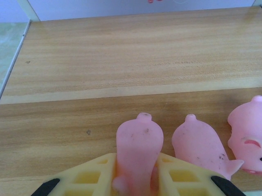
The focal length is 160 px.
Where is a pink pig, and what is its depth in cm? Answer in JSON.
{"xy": [138, 143], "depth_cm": 7.7}
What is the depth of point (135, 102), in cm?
13.7
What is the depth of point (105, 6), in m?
0.191
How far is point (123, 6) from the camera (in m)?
0.192
